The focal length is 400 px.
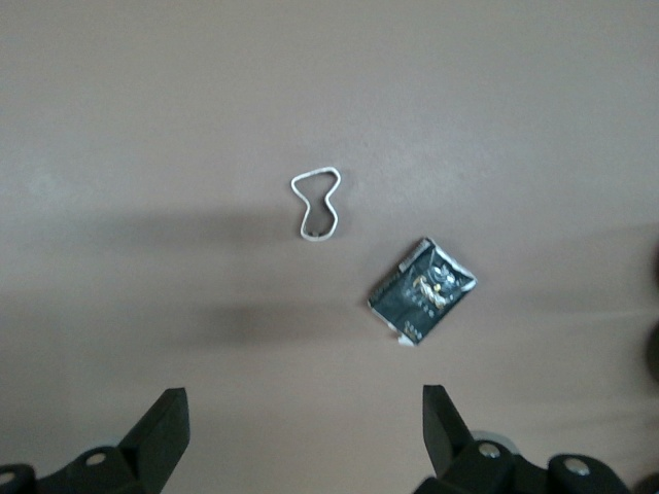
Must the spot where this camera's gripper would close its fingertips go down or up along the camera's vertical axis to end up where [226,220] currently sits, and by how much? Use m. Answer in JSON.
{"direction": "up", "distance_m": 0.083}

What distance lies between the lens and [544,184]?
33.0cm

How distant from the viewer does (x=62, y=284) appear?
33.4 cm

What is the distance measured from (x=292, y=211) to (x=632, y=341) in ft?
1.045

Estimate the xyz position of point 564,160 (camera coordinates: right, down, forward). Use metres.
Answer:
(0.193, -0.073, 0.327)

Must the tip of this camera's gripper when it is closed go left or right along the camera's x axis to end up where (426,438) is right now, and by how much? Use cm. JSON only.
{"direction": "right", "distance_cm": 4.5}

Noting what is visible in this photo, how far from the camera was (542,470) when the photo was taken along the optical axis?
103 mm

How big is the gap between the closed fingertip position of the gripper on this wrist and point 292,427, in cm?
21.5

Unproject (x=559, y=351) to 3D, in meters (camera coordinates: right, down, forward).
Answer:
(0.201, 0.091, 0.348)

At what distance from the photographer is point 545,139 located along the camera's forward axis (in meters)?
0.325

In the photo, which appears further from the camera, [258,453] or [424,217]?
[258,453]

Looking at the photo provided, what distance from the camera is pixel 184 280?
0.335m

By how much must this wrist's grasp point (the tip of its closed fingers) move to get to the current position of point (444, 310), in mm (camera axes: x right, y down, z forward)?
(101, -10, 156)

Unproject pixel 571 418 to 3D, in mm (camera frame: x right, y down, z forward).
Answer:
(217, 154, 357)

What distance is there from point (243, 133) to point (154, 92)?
0.253ft

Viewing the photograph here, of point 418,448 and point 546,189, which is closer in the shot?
point 546,189

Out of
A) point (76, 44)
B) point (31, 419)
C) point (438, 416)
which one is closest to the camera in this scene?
point (438, 416)

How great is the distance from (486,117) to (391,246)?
0.425 feet

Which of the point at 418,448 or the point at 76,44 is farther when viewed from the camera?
the point at 418,448

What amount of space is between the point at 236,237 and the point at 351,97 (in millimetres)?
148

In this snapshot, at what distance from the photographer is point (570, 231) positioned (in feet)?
1.099

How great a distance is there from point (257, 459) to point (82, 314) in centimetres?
19.9

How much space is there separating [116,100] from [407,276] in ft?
0.891

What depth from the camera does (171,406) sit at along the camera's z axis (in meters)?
0.133

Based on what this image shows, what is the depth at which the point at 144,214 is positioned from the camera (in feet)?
1.076

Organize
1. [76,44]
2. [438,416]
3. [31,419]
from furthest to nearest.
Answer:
[31,419] > [76,44] > [438,416]

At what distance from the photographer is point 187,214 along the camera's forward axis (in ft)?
1.078
